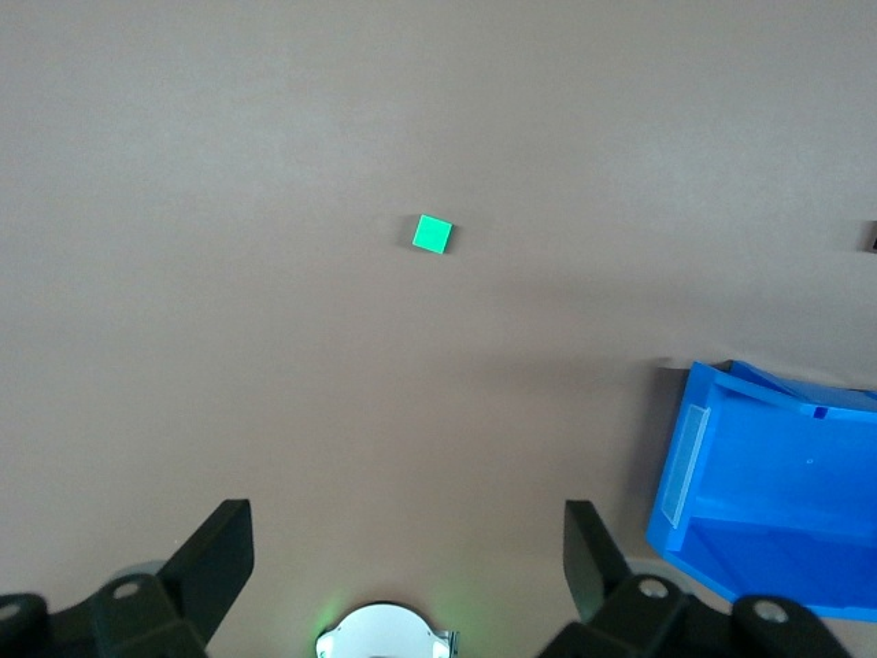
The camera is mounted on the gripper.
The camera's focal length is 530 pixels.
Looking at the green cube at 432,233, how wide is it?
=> Around 4.1 cm
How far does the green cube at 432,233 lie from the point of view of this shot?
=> Around 60.9 cm
